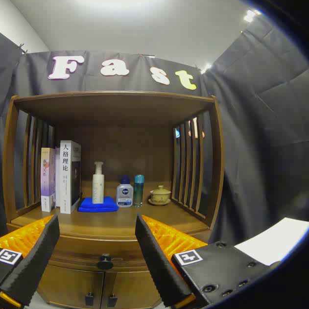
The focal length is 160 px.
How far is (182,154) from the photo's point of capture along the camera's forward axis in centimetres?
67.3

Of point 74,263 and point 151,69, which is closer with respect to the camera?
point 74,263

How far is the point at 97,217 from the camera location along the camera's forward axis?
1.543 ft

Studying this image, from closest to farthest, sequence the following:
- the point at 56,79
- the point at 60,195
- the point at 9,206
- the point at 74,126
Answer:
the point at 9,206 < the point at 60,195 < the point at 74,126 < the point at 56,79

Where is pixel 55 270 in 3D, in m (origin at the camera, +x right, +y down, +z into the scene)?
(-0.222, 0.370, 0.260)

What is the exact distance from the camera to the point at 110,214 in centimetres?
50.8

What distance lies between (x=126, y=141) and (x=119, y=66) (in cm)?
75.9

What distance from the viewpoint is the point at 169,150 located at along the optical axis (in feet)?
2.65

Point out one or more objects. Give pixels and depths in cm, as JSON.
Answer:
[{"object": "dark round knob", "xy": [104, 262], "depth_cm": 30.5}, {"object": "brown wooden cabinet", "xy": [107, 235], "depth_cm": 34.9}, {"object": "white pump bottle", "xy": [98, 182], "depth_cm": 58.1}, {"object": "countertop", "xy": [121, 221], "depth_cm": 45.2}, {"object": "small grey bottle", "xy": [124, 192], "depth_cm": 61.9}, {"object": "lidded yellow cup", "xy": [160, 195], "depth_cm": 64.6}]

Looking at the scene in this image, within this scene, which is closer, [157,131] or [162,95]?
[162,95]

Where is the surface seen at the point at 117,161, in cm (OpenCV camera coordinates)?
(-17.1, 3.7, 74.1)

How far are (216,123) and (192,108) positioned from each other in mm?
105

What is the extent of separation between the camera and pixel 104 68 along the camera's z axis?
1.00 m

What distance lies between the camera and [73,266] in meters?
0.29

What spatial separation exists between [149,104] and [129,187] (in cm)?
36.6

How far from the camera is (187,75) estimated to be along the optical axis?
1272mm

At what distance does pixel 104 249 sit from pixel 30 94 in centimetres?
113.7

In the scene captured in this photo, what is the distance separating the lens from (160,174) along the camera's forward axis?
0.79m
